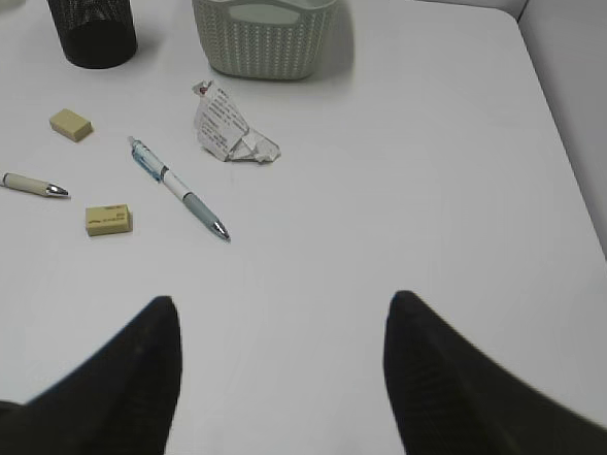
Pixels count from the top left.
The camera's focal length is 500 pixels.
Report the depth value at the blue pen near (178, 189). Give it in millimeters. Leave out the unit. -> 432
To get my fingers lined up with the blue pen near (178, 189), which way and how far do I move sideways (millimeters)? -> 86 left
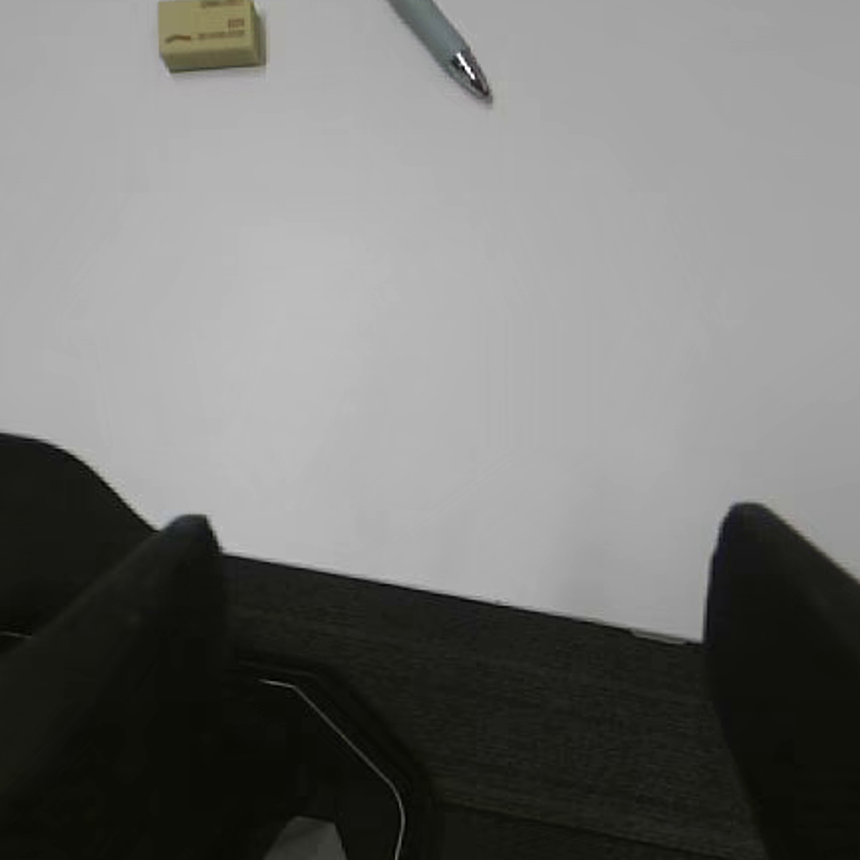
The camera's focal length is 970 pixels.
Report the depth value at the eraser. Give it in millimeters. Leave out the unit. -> 328
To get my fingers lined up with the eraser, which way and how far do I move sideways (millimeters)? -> 81 left
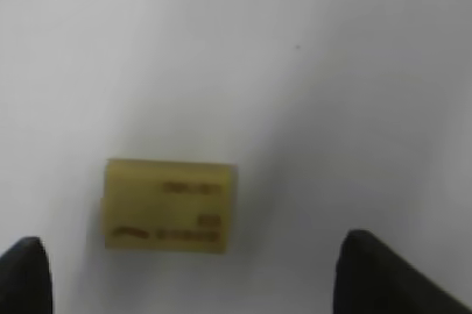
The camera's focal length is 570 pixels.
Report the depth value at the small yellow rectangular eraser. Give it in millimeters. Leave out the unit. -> 141
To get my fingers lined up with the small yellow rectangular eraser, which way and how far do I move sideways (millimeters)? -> 6 left
